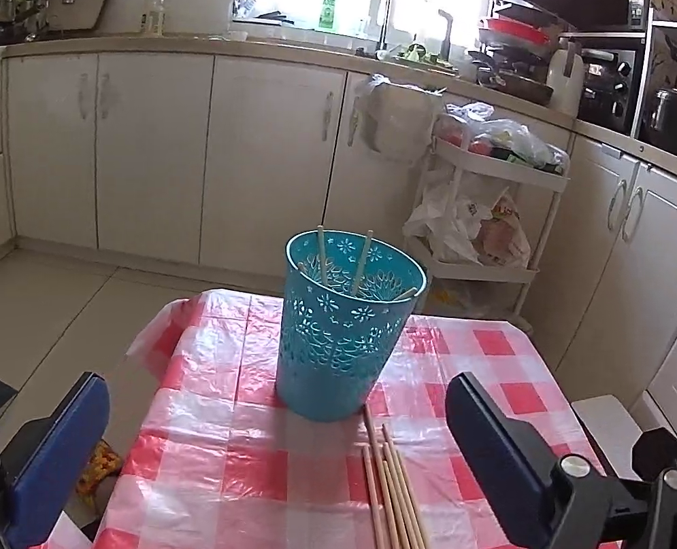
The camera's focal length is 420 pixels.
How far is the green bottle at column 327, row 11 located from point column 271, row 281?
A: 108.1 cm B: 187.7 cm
A
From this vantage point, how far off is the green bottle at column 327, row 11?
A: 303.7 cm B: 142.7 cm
B
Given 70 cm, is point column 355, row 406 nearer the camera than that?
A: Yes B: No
A
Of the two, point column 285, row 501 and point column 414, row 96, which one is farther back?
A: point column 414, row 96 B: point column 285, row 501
A
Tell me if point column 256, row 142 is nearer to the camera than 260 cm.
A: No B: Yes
B
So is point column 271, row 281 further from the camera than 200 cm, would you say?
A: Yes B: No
B
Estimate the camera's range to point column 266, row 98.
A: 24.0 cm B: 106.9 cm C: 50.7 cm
B
